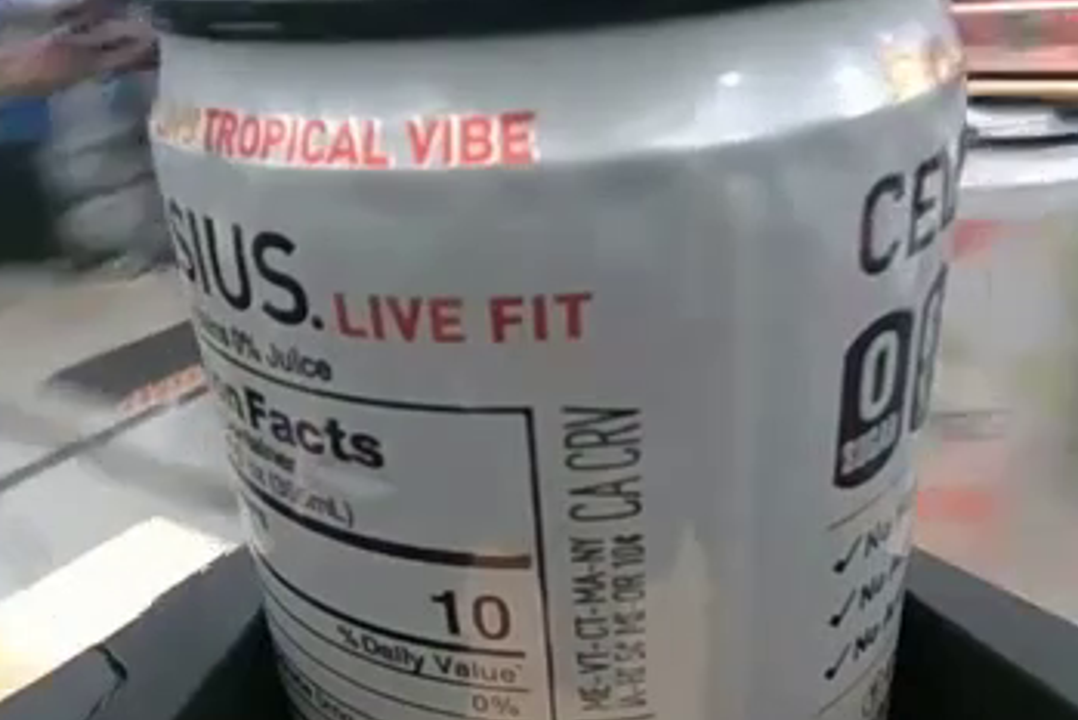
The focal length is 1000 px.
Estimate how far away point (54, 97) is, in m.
4.277
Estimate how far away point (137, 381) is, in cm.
314.3
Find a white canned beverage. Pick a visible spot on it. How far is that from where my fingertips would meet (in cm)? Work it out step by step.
Where the fingertips would meet: pixel (585, 557), depth ≈ 10.9 cm
White canned beverage: pixel (560, 381), depth ≈ 5.3 cm
Forward = object depth - fingertip depth = 5.3 - 10.9 = -5.6 cm
Right of the fingertips ≈ -0.7 cm
Down from the fingertips ≈ -1.9 cm
Straight-line distance = sqrt(forward^2 + right^2 + down^2) = sqrt((-5.6)^2 + (-0.7)^2 + (-1.9)^2) = 6.0 cm
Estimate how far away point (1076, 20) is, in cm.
224.6
